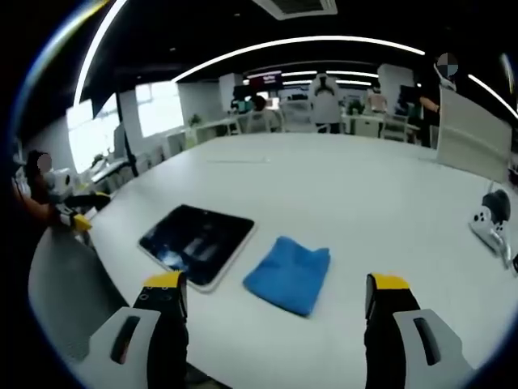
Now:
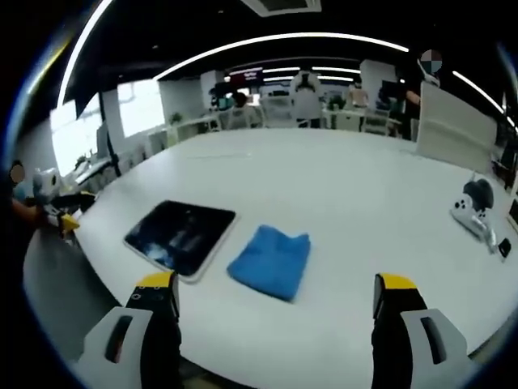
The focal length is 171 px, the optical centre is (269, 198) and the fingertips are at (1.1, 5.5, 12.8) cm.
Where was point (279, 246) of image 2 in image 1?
[297, 260]
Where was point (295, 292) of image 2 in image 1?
[311, 308]
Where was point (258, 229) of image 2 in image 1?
[277, 241]
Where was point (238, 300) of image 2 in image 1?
[253, 313]
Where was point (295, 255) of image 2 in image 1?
[314, 270]
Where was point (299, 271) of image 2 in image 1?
[317, 286]
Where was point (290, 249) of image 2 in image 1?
[309, 263]
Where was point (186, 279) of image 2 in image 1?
[200, 288]
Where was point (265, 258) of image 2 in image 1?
[282, 271]
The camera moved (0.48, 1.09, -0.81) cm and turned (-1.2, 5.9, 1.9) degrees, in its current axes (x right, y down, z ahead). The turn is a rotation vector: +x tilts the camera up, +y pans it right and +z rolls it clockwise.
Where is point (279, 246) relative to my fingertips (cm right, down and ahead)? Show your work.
In image 1: (297, 260)
Lens distortion: small
Corrected for the turn = (297, 260) rotated by (1.2, -5.9, -1.9) degrees = (281, 255)
Shift in y = 255 − 246 = 9 px, too small to triangulate
Depth by eye ≈ 23.4 cm
Right of the camera = (x − centre x) × depth ÷ focal length = (279 − 269) × 23.4 ÷ 171 = 1.4 cm
Down from the camera = (y − centre y) × depth ÷ focal length = (246 − 198) × 23.4 ÷ 171 = 6.6 cm
Offset = (right, down, depth) − fingertips = (1.4, 6.6, 23.4) − (1.1, 5.5, 12.8) = (0.3, 1.1, 10.6) cm
Between the fingers? no
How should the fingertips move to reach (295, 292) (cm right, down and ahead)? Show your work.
In image 1: (311, 308)
Lens distortion: too large to triangulate
Depth by eye ≈ 17.0 cm
Right of the camera ≈ 2.9 cm
Down from the camera ≈ 10.5 cm
Offset = (right, down, depth) − fingertips = (2.9, 10.5, 17.0) − (1.1, 5.5, 12.8) = (1.8, 5.0, 4.2) cm
Between the fingers? no
